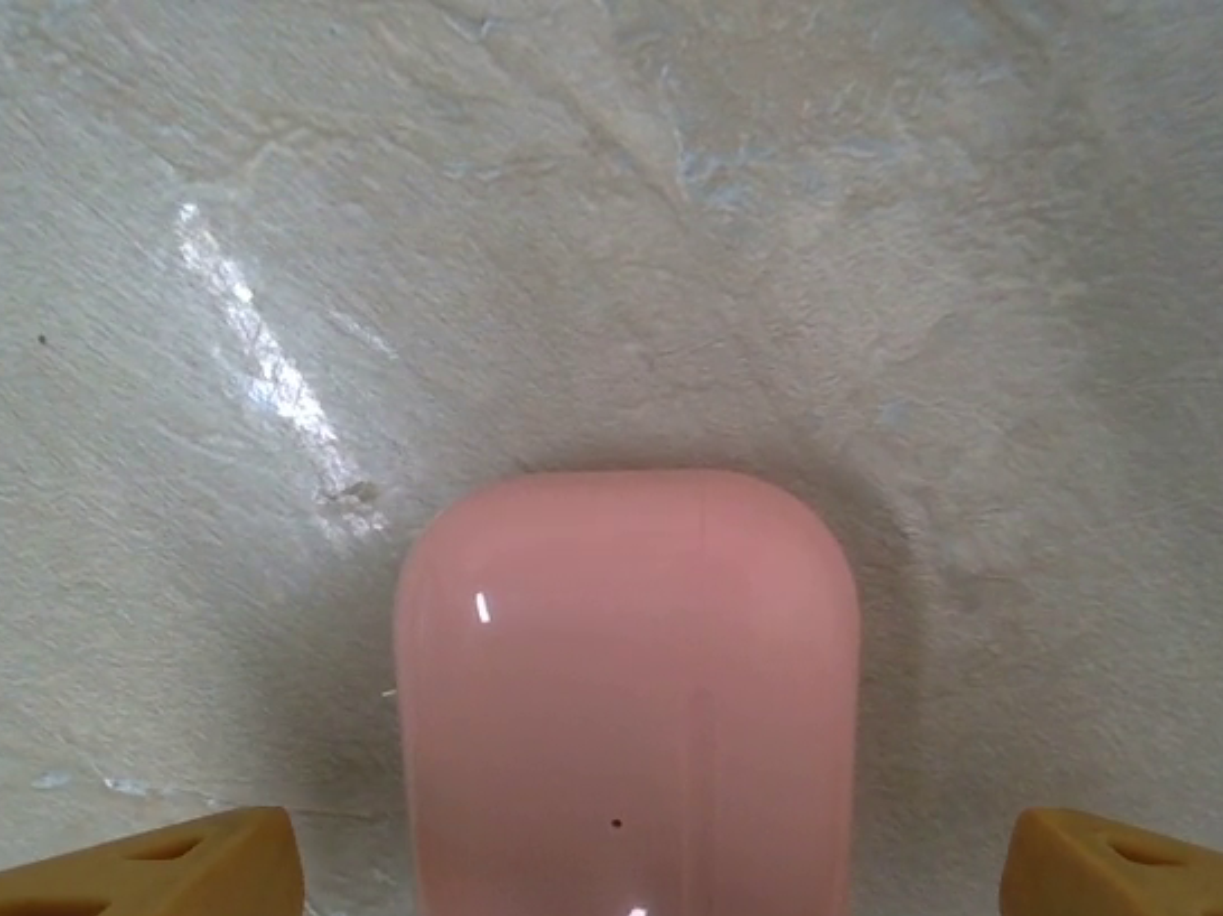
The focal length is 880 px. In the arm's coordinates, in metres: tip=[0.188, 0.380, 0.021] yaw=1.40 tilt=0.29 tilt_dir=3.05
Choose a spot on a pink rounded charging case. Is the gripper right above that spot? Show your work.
Pink rounded charging case: pixel (628, 648)
Where the gripper would land: (650, 850)
Offset right in the picture ~ -0.003 m
Offset up in the picture ~ 0.027 m
Picture right, in the arm's axes = (cos(yaw), sin(yaw)) = (cos(1.40), sin(1.40)) = (0.170, 0.985)
Picture up, in the arm's axes = (-sin(yaw), cos(yaw)) = (-0.985, 0.170)
Move = offset right * picture right + offset up * picture up = -0.003 * (0.170, 0.985) + 0.027 * (-0.985, 0.170) = (-0.027, 0.002) m
Target = tip + move = (0.188, 0.380) + (-0.027, 0.002) = (0.161, 0.382) m
Distance to move = sqrt((-0.027)**2 + 0.002**2) = 0.027 m
Lined up (within 0.02 m)? 0.027 >= 0.02, so no
